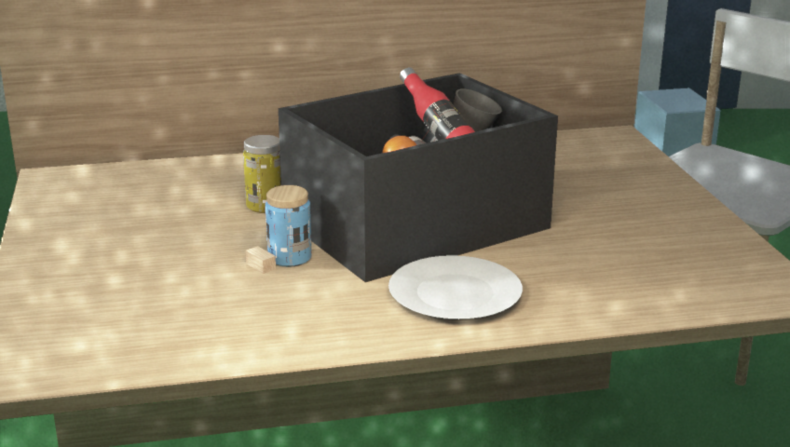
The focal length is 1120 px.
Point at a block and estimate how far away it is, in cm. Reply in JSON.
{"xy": [260, 260], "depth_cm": 189.4}
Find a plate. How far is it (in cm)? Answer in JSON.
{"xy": [455, 287], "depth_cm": 184.8}
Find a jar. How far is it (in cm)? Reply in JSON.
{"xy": [261, 169], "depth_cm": 208.1}
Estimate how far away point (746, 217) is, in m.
2.755
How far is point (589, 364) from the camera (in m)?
2.851
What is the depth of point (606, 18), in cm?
246.6
